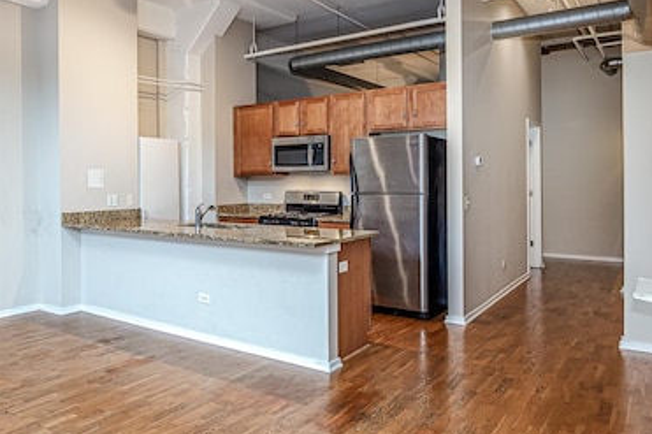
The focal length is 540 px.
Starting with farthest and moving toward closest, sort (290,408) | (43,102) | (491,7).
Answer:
(491,7) → (43,102) → (290,408)

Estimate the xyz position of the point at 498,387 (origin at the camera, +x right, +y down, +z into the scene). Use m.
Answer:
(1.05, 1.06, 3.71)

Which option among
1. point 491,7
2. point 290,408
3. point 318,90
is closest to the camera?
point 290,408

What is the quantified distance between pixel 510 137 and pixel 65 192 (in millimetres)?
5028

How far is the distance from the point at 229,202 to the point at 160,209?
1221 millimetres

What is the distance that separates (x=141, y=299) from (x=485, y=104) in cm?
389

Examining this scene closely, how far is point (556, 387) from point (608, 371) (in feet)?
1.90

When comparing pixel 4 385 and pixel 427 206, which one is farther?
pixel 427 206

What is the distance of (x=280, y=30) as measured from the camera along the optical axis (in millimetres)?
7576

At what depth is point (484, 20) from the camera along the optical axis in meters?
5.62

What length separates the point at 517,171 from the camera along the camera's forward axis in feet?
23.2

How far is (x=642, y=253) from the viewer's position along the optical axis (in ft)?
14.9

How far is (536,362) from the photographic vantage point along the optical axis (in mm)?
4239

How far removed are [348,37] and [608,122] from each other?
15.5 feet

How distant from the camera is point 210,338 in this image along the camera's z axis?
429 cm

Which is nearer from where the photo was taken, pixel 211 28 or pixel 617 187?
pixel 211 28

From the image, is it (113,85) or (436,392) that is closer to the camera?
(436,392)

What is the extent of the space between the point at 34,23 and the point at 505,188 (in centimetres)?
540

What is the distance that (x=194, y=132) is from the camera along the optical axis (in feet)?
21.5

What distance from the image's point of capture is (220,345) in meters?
4.21

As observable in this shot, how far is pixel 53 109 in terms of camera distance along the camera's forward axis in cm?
483

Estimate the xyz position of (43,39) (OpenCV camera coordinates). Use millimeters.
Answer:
(-2794, -1758, 4885)

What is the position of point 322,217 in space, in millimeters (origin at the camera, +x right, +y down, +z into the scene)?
(-68, -9, 6218)
